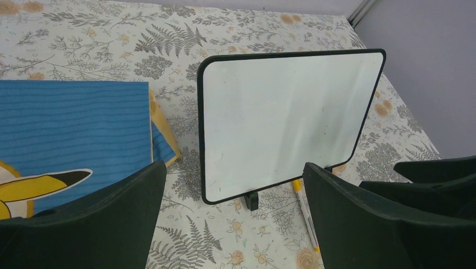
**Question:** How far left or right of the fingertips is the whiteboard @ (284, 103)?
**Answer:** Taken left-right from the claw, the whiteboard is located 6.2 centimetres right.

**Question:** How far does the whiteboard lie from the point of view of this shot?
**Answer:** The z-distance from the camera to the whiteboard is 31.9 centimetres.

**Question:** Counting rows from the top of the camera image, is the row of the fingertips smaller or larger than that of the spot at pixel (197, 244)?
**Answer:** The row number is smaller for the fingertips.

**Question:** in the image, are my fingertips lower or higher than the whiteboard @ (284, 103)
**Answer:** In the image, the fingertips appear lower than the whiteboard @ (284, 103).

